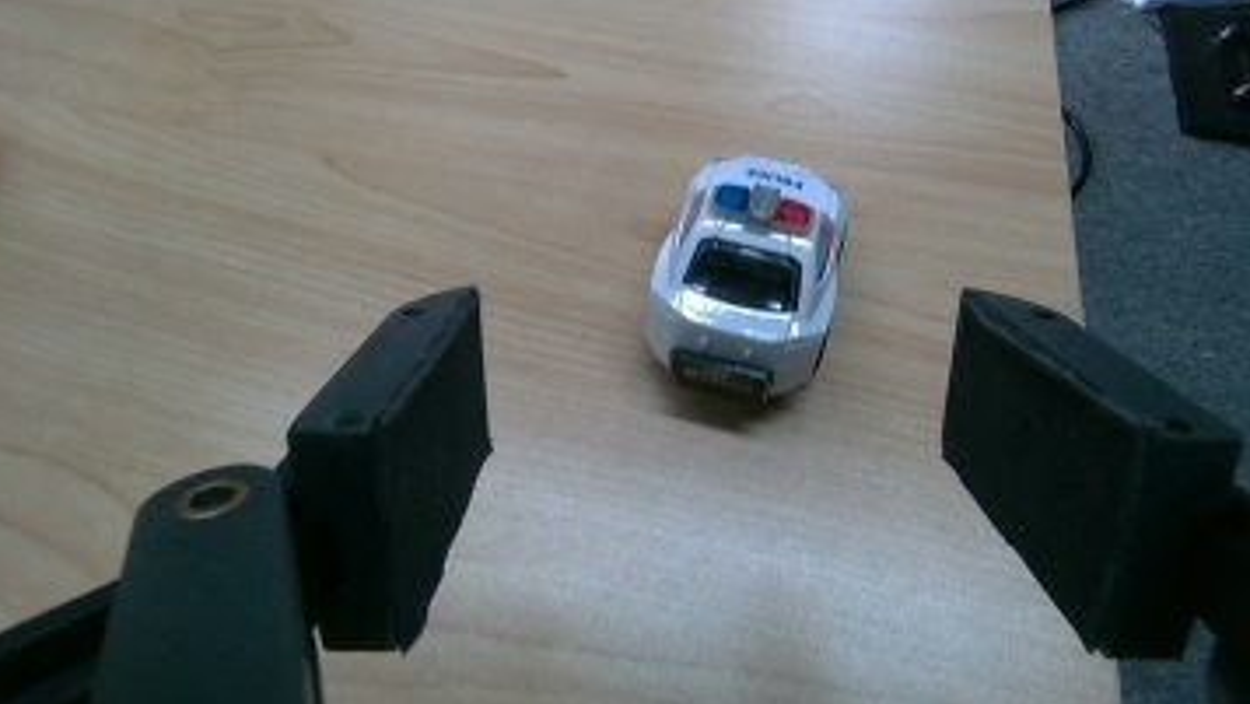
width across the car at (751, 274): 1.6 in
